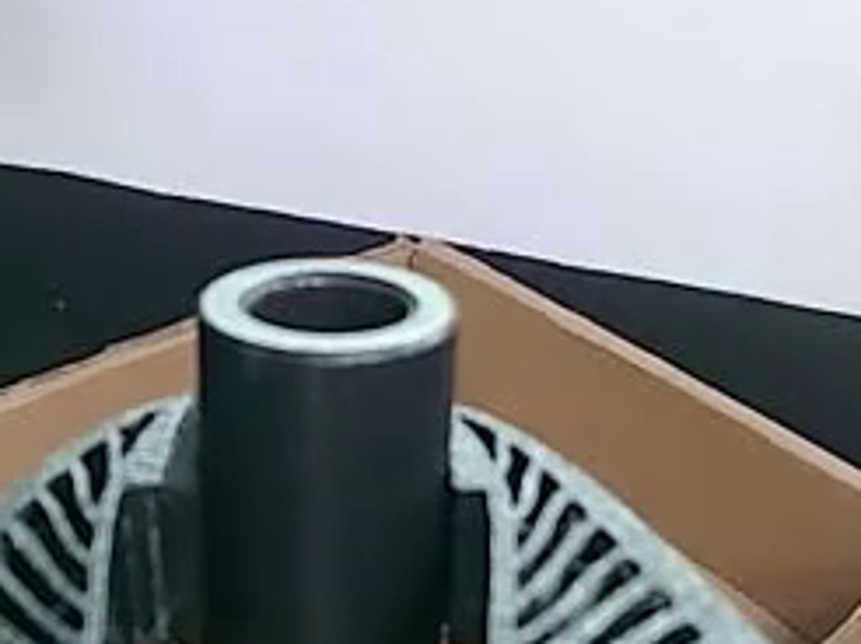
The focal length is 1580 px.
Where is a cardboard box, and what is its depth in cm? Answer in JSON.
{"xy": [834, 565], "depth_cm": 33.7}
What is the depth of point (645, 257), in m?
0.486
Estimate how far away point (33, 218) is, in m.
0.545
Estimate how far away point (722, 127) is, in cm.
46.2
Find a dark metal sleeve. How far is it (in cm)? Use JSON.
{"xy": [327, 358], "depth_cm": 11.2}
